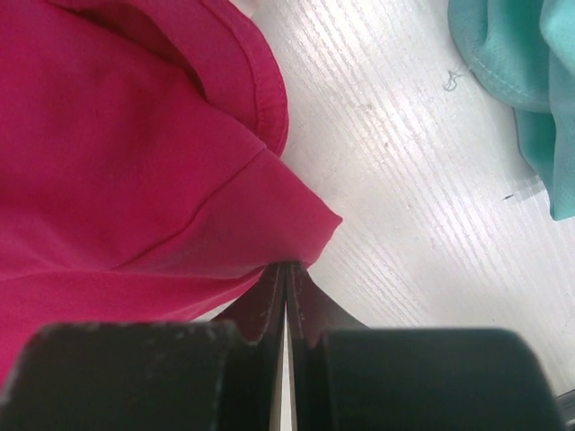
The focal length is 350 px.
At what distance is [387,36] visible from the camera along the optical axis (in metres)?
0.126

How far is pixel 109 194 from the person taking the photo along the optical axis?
0.433 feet

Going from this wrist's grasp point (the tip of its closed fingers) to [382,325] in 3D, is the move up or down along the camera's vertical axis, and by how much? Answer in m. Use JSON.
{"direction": "down", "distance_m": 0.046}

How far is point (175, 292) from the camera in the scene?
0.509ft

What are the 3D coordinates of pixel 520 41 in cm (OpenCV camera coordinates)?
(7.4, -5.4, 11.1)

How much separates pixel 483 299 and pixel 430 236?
0.059m

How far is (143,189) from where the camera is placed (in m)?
0.131

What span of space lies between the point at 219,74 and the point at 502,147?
0.399ft

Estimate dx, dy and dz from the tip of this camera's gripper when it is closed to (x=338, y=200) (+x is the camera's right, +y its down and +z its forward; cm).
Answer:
(2.4, -2.3, 0.8)

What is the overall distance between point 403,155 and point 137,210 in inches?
4.35

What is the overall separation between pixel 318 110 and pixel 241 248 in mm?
61

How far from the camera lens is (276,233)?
0.133 m

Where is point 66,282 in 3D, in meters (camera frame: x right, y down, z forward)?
(-0.097, 0.030, 0.152)

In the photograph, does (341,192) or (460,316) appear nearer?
(341,192)

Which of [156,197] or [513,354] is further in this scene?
[156,197]

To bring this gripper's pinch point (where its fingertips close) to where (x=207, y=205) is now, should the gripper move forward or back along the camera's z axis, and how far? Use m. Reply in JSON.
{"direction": "back", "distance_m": 0.018}

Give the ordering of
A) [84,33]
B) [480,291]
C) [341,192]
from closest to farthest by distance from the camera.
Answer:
[84,33] → [341,192] → [480,291]

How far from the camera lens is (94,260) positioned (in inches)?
5.49

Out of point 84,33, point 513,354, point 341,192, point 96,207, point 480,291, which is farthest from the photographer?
point 480,291

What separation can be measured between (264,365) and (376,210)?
0.124m

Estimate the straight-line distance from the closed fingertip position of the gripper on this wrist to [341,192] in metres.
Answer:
0.037

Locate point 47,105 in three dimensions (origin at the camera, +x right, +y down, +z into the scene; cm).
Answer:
(-8.3, -3.7, 12.1)

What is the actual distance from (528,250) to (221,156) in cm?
16.3

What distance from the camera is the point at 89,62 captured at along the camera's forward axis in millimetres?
117

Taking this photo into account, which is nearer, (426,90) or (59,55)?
(59,55)

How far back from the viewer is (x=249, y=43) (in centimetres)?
11.9

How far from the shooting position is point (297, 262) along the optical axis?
132 mm
